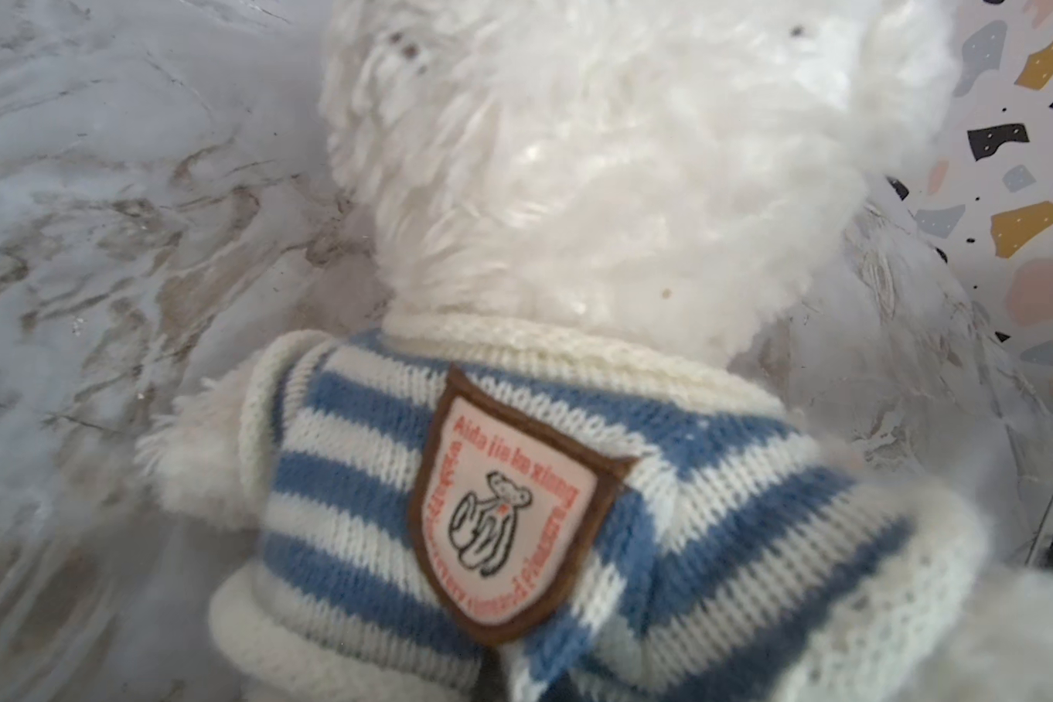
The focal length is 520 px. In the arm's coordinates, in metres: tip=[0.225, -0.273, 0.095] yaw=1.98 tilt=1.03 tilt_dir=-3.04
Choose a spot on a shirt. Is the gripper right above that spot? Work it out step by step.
Shirt: at (342, 445)
Going straight down, the gripper lands at: (514, 673)
Offset right in the picture ≈ -0.035 m
Offset up in the picture ≈ 0.035 m
Picture right, in the arm's axes = (cos(yaw), sin(yaw)) = (cos(1.98), sin(1.98)) = (-0.398, 0.917)
Picture up, in the arm's axes = (-sin(yaw), cos(yaw)) = (-0.917, -0.398)
Move = offset right × picture right + offset up × picture up = -0.035 × (-0.398, 0.917) + 0.035 × (-0.917, -0.398) = (-0.018, -0.046) m
New position = tip + move = (0.225, -0.273) + (-0.018, -0.046) = (0.207, -0.319) m
Distance to move = √((-0.018)² + (-0.046)²) = 0.049 m
Lined up (within 0.02 m)? 0.049 ≥ 0.02, so no
